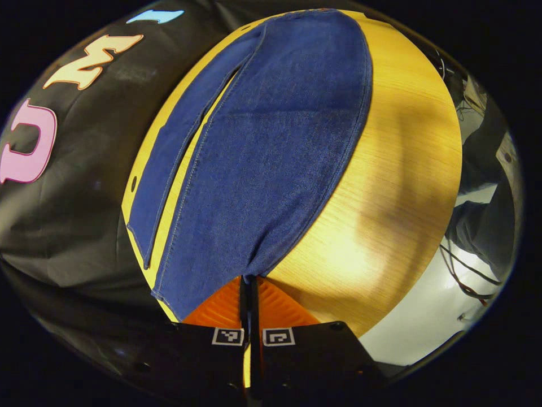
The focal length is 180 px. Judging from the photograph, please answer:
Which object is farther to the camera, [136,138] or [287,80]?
[136,138]

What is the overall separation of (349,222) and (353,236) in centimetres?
1.0

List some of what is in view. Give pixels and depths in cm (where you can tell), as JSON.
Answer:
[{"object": "blue denim jeans", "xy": [266, 152], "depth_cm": 15.8}, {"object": "black cloth wall", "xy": [79, 225]}, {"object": "pale floor", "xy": [418, 317]}]

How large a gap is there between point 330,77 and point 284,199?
0.143m

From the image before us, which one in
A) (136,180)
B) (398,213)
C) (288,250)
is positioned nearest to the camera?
(398,213)

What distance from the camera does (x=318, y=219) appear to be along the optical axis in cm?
12.0

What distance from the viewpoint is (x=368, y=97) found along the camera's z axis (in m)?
0.107

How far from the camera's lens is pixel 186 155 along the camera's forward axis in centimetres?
26.5

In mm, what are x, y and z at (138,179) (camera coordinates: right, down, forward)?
(-412, -89, 449)

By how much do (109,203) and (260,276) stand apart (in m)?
0.785

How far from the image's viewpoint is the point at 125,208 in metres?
0.522

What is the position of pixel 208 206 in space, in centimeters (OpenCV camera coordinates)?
(-6.8, 0.4, 18.9)

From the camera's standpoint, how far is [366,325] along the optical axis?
3.19 inches

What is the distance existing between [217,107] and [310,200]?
21.8 cm

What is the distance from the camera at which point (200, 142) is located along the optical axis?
0.747ft

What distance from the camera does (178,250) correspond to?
0.212m

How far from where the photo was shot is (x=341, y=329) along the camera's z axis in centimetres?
5.7

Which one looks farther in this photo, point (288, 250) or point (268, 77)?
point (268, 77)
